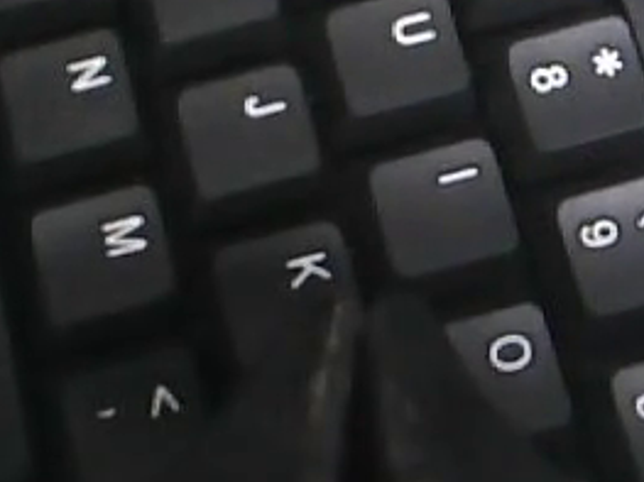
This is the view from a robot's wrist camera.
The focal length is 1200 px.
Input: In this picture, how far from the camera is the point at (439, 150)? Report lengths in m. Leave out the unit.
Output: 0.14
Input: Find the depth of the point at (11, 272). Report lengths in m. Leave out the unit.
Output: 0.14
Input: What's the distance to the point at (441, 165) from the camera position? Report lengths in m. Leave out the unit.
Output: 0.14
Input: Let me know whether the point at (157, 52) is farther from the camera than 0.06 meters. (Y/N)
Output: Y
